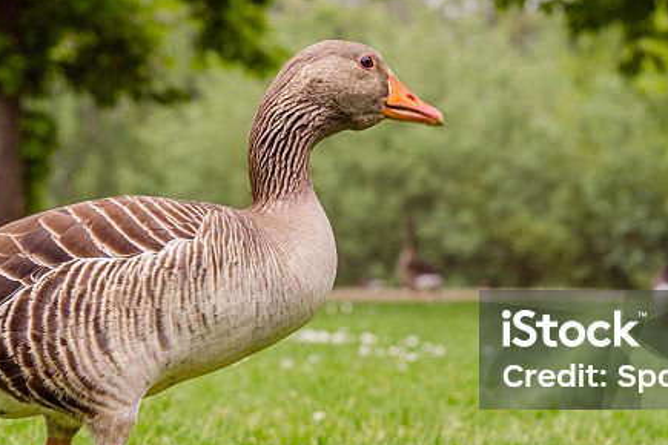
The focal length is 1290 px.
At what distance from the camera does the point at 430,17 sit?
3932 cm

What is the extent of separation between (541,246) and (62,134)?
16.3m

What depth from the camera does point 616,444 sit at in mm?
5534

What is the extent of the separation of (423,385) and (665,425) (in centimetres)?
163

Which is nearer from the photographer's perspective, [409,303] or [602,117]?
[409,303]

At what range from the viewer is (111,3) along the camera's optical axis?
46.3 feet

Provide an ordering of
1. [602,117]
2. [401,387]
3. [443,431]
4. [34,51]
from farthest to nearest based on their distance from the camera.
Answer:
[602,117] → [34,51] → [401,387] → [443,431]

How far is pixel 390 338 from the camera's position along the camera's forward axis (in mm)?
10631

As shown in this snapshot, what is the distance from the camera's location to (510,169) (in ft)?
111

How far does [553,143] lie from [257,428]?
28.9m

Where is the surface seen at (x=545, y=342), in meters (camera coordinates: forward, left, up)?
(6.14, -1.00, -0.57)

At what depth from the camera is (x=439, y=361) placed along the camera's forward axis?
8.87 metres

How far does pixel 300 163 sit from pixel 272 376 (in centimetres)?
425

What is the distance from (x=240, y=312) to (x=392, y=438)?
2.33 metres

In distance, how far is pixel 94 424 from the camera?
3.42 meters

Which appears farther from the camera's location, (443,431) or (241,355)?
(443,431)

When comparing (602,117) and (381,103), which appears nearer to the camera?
(381,103)

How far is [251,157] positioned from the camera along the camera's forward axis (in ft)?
12.4

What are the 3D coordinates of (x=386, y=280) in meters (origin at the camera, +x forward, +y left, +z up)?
(33.34, -1.34, -1.48)

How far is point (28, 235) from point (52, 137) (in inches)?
516

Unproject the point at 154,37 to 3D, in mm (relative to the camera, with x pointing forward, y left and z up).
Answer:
(18057, 2529, 2605)

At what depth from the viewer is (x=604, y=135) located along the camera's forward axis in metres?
33.5

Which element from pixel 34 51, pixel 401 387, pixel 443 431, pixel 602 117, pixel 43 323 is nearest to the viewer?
pixel 43 323
